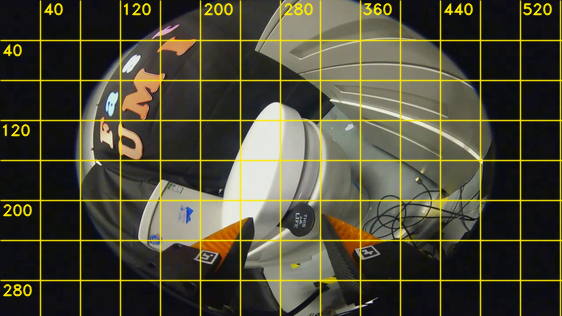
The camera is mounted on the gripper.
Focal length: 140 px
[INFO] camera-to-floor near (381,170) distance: 0.40 m
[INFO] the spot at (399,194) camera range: 0.31 m
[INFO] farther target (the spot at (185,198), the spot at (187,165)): The spot at (187,165)
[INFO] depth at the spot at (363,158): 0.48 m
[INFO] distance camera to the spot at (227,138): 1.12 m
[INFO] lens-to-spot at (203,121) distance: 0.94 m
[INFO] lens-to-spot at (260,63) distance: 0.79 m
